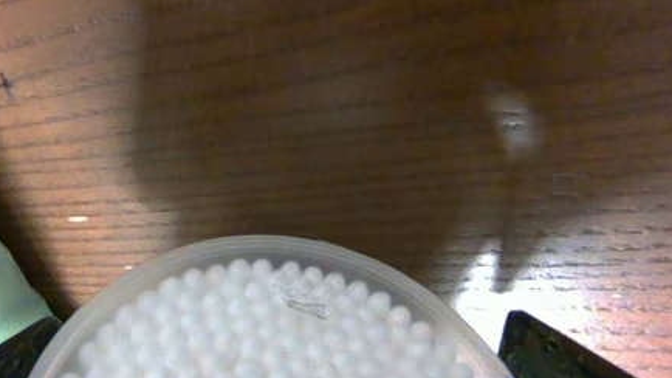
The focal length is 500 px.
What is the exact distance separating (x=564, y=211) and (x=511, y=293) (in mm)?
22

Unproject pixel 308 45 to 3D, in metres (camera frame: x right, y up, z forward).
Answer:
(-0.005, 0.024, 0.085)

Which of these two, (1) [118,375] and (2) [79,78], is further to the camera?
(2) [79,78]

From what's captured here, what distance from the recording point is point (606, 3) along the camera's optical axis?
0.076 metres

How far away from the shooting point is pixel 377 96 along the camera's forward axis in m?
0.088

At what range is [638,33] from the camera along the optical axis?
7.7 cm

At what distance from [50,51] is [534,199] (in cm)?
9.6

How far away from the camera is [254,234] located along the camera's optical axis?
10.9 cm

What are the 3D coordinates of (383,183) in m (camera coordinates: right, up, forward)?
(0.009, 0.001, 0.098)

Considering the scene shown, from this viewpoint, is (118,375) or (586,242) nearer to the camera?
(118,375)

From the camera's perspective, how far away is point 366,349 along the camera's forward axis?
8.3cm

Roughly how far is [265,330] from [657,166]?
0.227 feet

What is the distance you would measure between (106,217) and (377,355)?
7.1 centimetres

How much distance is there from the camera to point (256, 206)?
4.14 inches

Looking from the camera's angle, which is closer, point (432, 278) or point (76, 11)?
point (76, 11)

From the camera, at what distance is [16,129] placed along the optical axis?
4.10 inches

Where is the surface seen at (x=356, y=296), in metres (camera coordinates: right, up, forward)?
(0.003, -0.019, 0.089)

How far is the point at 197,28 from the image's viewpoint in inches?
3.38

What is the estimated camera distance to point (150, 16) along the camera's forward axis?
8.6cm

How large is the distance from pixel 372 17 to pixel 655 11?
0.039m

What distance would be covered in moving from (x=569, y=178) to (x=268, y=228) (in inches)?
2.27
